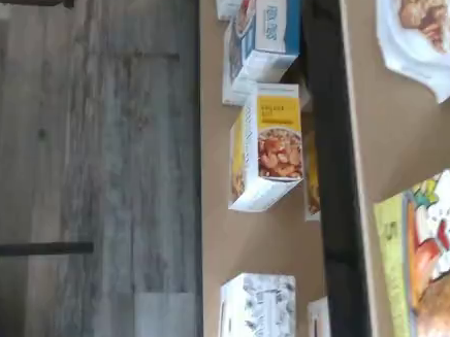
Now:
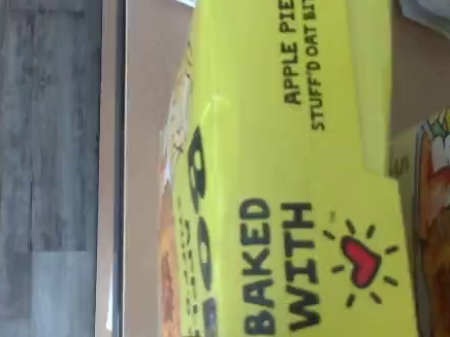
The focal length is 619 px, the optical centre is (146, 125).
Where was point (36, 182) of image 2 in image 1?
[137, 223]
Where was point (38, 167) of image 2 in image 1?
[138, 208]
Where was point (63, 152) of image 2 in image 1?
[162, 193]
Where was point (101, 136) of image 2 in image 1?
[203, 178]
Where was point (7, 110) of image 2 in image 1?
[107, 152]
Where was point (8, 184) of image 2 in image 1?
[110, 225]
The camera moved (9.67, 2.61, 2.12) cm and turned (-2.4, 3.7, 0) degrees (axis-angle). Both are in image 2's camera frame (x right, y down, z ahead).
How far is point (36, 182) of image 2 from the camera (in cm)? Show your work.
Same point in image 1: (137, 223)
Lens distortion: small
With the camera's turn undone = (137, 223) rotated by (2.4, -3.7, 0) degrees = (97, 197)
Parallax in x = 97 − 36 = 61 px
Pixels from centre = 97 − 146 = -49 px
Depth = (focal length × move right − pixels from centre × move ahead) ÷ parallax = (619 × 9.67 − (-49) × 2.12) ÷ 61 = (5985.73 − (-103.88)) ÷ 61 = 6089.61 ÷ 61 = 99.8 cm
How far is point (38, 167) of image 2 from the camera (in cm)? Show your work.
Same point in image 1: (138, 208)
Lens distortion: small
With the camera's turn undone = (138, 208) rotated by (2.4, -3.7, 0) degrees = (98, 182)
Parallax in x = 98 − 38 = 60 px
Pixels from centre = 98 − 146 = -48 px
Depth = (focal length × move right − pixels from centre × move ahead) ÷ parallax = (619 × 9.67 − (-48) × 2.12) ÷ 60 = (5985.73 − (-101.76)) ÷ 60 = 6087.49 ÷ 60 = 101.5 cm
